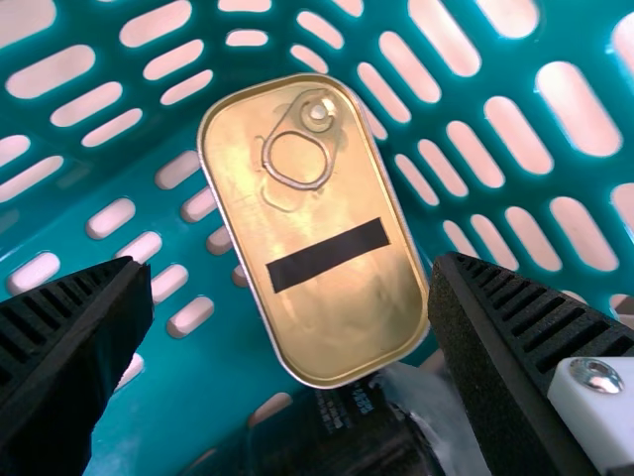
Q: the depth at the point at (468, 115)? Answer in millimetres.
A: Roughly 114 mm from the viewpoint.
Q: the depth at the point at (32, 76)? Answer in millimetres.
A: Roughly 96 mm from the viewpoint.
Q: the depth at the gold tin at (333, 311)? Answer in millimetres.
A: Roughly 131 mm from the viewpoint.
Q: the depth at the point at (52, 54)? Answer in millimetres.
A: Roughly 94 mm from the viewpoint.
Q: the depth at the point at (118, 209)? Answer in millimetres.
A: Roughly 163 mm from the viewpoint.
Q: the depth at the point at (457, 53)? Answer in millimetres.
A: Roughly 102 mm from the viewpoint.
